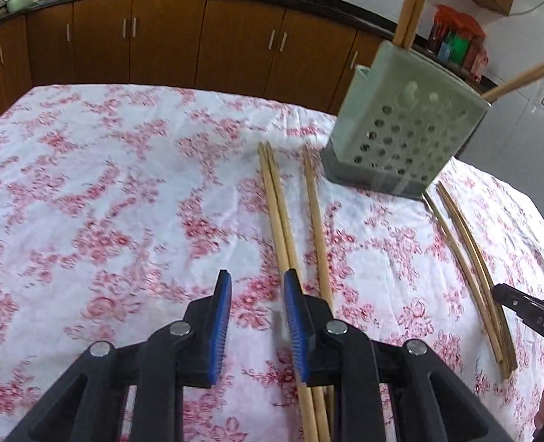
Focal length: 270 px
Question: Does the spot at pixel (362, 75) lie farther from the camera than the spot at pixel (212, 330)?
Answer: yes

Question: What depth would a depth sensor at the camera report for the spot at pixel (450, 44)? A rough figure will do.
Answer: It's about 50 inches away.

Question: The spot at pixel (128, 206) and the spot at pixel (206, 40): which of them is farther from the lens?
Answer: The spot at pixel (206, 40), it's more distant.

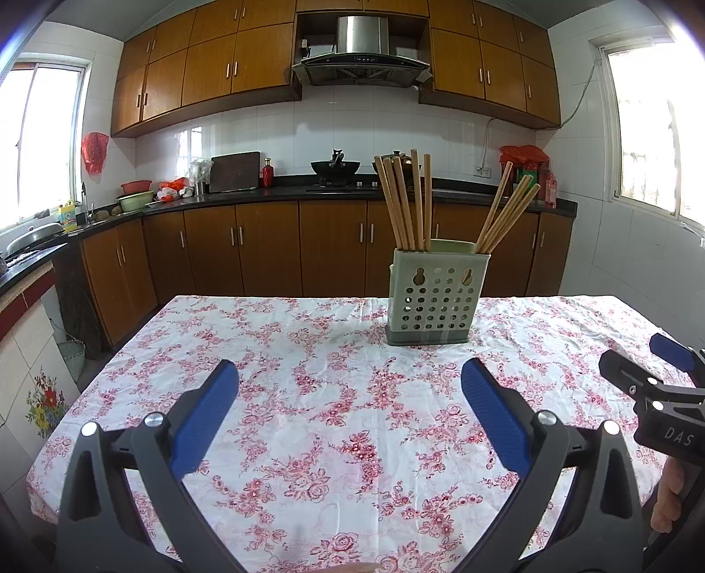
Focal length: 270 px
Question: Does the spot at pixel (392, 96) lie farther from the camera than the spot at pixel (254, 491)?
Answer: yes

Question: What depth would a depth sensor at the camera report for the spot at pixel (306, 295)? A rough figure will do.
Answer: It's about 63 inches away.

Question: The spot at pixel (509, 224) and the spot at pixel (512, 294): which of them is farther from the lens?
Answer: The spot at pixel (512, 294), it's more distant.

